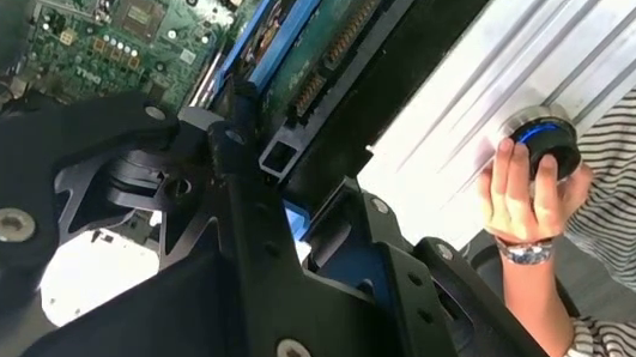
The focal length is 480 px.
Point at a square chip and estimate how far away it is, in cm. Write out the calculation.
Location: (139, 16)
Edges: (119, 4), (159, 24)
Size in pixels = √((159 - 119)² + (24 - 4)²) = 45 px
True size ≈ 4.1 cm
Depth = focal length × true size / size in pixels = 480 × 4.1 / 45 = 43.7 cm
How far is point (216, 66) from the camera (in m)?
0.394
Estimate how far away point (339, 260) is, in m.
0.119
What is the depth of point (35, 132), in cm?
8.5
